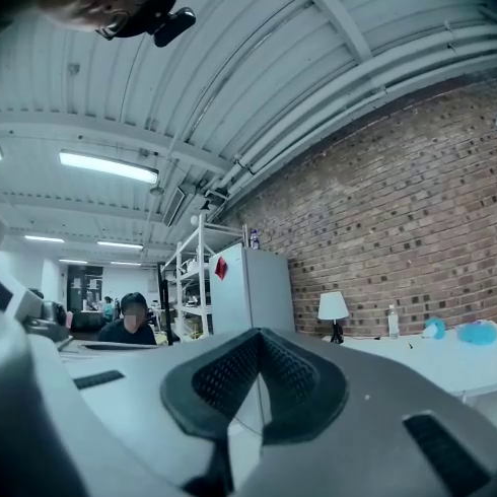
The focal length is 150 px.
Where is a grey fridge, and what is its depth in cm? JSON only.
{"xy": [251, 296], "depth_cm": 102.8}
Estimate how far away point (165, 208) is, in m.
2.726
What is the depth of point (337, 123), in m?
1.097
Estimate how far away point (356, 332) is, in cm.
95.7
